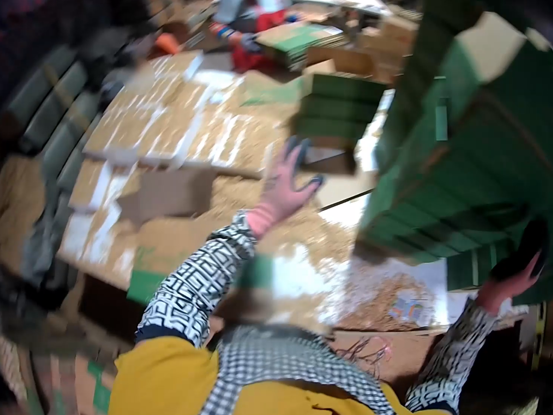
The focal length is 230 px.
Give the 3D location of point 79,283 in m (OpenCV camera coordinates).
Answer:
(-1.549, 0.587, 1.234)

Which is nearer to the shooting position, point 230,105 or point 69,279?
point 230,105

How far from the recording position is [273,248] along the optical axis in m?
0.705

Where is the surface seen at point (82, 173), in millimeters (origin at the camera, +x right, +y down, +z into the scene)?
(-868, -160, 745)

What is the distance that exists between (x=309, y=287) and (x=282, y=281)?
8.7 cm

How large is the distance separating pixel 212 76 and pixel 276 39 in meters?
0.414

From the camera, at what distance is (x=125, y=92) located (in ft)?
3.092

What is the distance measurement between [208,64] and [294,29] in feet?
3.625

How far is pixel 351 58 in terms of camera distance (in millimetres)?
679

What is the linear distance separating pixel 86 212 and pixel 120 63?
216.7 centimetres

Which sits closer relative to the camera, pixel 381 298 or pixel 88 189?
pixel 381 298

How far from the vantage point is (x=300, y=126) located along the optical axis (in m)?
0.772

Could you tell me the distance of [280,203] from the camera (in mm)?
374

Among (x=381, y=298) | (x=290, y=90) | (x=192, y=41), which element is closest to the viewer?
(x=381, y=298)

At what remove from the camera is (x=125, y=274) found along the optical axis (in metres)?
0.652

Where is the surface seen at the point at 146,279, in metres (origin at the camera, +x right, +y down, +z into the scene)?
(-0.392, 0.215, 0.586)

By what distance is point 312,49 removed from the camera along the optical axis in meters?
0.665

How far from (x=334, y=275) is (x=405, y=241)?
0.249 meters

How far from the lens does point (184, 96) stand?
35.90 inches

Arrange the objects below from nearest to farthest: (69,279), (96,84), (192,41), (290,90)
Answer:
(290,90) < (69,279) < (96,84) < (192,41)

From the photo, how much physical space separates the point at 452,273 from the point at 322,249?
1.674 ft

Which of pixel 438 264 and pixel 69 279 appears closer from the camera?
pixel 438 264

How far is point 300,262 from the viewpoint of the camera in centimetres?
70.0
